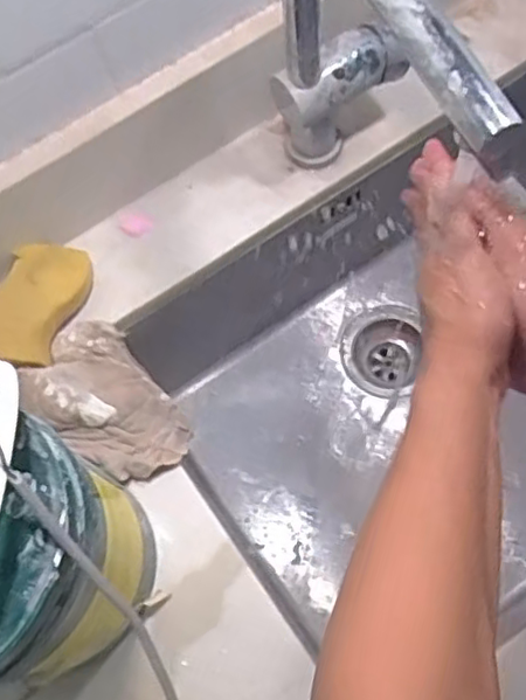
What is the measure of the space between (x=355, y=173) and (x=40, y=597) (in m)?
0.479

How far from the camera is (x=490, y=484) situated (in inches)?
13.81

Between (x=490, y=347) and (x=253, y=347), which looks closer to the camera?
(x=490, y=347)

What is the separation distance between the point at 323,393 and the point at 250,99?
0.335 meters

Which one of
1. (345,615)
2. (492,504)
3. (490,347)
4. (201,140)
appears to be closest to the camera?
(345,615)

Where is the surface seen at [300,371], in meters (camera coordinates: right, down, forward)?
(0.047, 0.027, 0.869)

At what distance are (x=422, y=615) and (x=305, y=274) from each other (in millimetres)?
476

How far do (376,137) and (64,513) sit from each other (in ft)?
1.611

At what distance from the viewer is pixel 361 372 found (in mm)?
862

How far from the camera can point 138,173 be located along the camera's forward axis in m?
0.706

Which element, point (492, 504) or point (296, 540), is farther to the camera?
point (296, 540)

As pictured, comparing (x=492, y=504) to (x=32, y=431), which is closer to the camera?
(x=492, y=504)

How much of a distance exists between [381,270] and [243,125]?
0.893 feet

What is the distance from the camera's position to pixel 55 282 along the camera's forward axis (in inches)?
25.43

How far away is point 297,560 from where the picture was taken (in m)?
0.774

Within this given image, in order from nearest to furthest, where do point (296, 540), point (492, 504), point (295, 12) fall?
1. point (492, 504)
2. point (295, 12)
3. point (296, 540)

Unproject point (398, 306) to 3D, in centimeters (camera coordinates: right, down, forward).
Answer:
(16.7, -5.1, 89.3)

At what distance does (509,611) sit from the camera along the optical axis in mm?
718

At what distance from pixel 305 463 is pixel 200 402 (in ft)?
0.467

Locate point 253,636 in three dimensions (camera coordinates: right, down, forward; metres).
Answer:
(-0.007, 0.222, 0.548)

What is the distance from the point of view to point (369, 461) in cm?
81.8

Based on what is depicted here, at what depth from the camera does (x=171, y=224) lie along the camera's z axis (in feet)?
2.260

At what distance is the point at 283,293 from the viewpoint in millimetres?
781
